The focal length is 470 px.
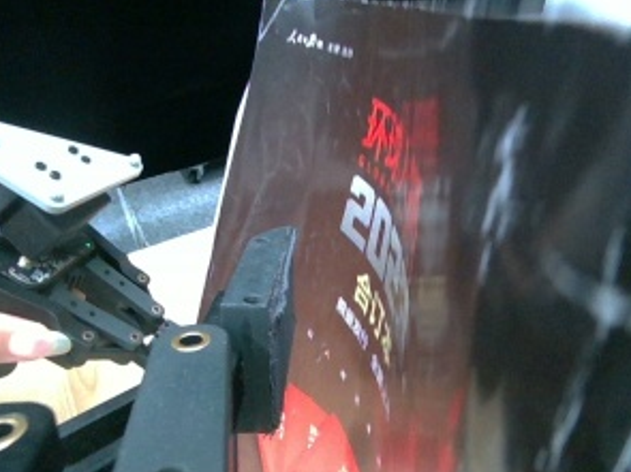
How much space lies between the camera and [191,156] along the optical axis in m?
1.50

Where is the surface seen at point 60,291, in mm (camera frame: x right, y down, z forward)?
(-127, 28, 234)

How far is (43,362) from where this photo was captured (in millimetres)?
353

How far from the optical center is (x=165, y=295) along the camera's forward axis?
1.338ft

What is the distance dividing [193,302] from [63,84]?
102.0 centimetres

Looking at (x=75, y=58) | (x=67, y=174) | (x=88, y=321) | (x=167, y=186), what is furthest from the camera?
(x=167, y=186)

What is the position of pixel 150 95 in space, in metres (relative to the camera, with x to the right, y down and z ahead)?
(-0.458, -0.393, 1.299)

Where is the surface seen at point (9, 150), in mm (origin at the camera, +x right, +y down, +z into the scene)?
(-129, -36, 197)

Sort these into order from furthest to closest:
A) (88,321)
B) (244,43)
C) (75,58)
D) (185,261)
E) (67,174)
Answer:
(244,43), (75,58), (185,261), (88,321), (67,174)

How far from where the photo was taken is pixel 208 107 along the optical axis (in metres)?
1.42

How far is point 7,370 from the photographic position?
0.943 feet

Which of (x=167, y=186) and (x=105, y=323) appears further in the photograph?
(x=167, y=186)

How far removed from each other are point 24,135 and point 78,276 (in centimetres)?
8.0

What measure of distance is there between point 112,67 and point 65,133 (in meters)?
0.22

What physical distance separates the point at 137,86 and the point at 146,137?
0.525 ft

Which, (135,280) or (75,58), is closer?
(135,280)

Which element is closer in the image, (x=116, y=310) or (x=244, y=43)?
(x=116, y=310)

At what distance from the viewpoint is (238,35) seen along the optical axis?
4.340 ft

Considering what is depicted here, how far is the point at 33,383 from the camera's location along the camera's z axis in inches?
13.32

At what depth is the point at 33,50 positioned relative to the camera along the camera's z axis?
1.08 m

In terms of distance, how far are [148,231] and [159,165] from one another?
211 millimetres

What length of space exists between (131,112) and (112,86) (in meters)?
0.09

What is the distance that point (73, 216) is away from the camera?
0.714ft
